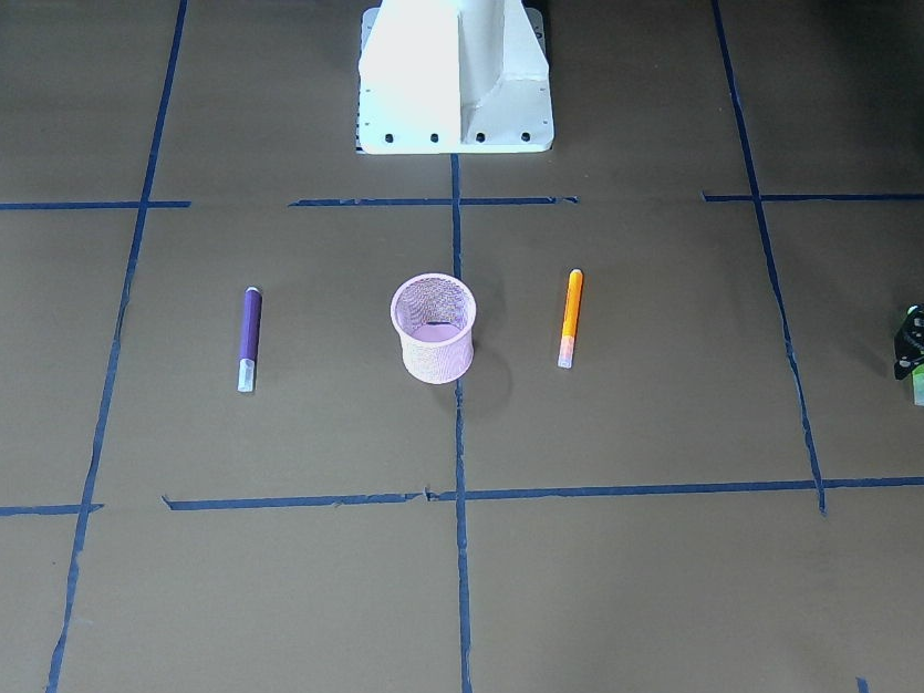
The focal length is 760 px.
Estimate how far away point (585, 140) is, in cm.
105.3
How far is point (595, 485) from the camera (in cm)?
84.7
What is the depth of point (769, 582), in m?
0.813
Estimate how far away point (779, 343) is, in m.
0.931
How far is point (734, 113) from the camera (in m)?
1.080
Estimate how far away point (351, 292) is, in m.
0.934
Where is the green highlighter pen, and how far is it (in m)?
(921, 379), 0.916 m
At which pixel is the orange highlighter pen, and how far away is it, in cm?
(574, 283), 94.5 cm
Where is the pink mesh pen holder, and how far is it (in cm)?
(433, 313), 91.1 cm
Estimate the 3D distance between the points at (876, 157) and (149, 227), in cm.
97.4
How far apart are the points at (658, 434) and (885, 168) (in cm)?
53.2
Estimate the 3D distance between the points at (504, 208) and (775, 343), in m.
0.385
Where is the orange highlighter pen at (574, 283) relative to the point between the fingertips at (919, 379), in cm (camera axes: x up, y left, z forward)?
11.9, 40.7, 3.5
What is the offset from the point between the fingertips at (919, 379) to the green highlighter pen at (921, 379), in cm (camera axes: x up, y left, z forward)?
0.0, -0.6, 0.6
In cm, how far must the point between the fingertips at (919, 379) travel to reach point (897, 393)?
2.9
